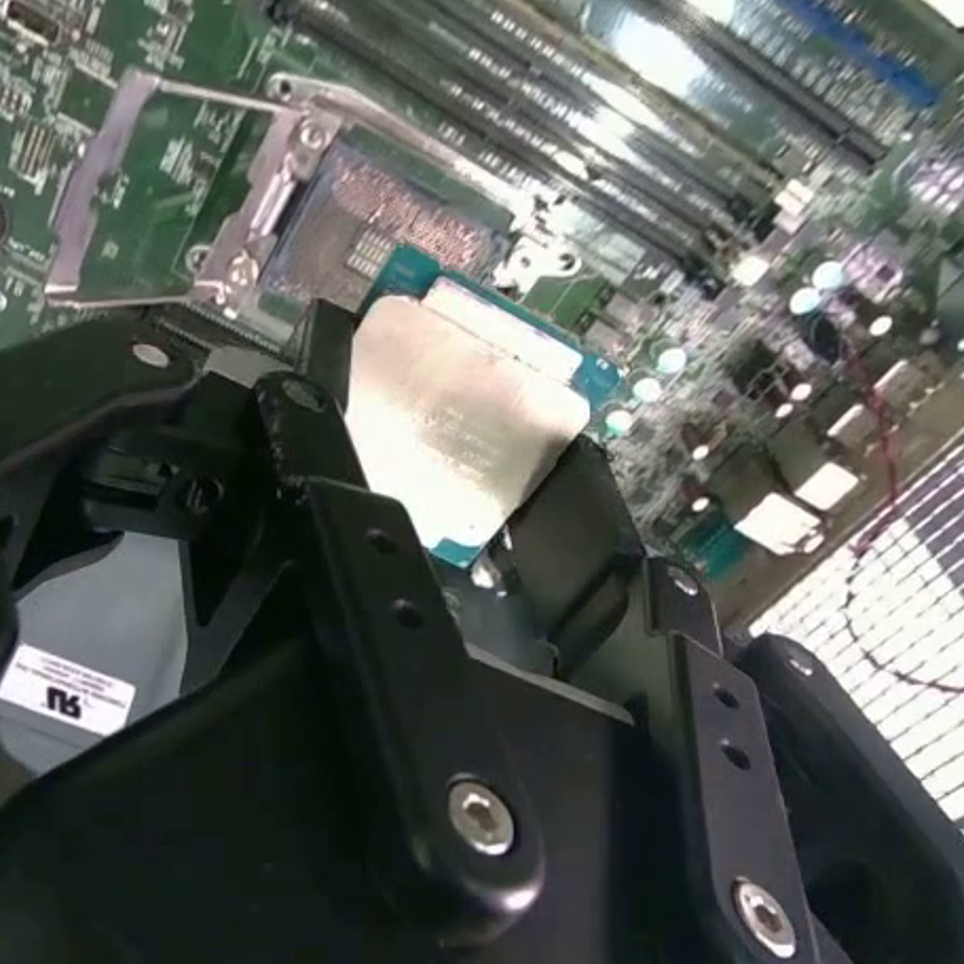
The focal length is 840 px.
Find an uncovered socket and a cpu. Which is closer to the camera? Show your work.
Uncovered socket: at (400, 208), depth ≈ 24.0 cm
Cpu: at (464, 425), depth ≈ 14.4 cm
Depths: 14.4 < 24.0
Closer to the camera: cpu
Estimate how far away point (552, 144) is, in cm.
23.0
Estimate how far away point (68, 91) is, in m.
0.228
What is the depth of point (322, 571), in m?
0.081
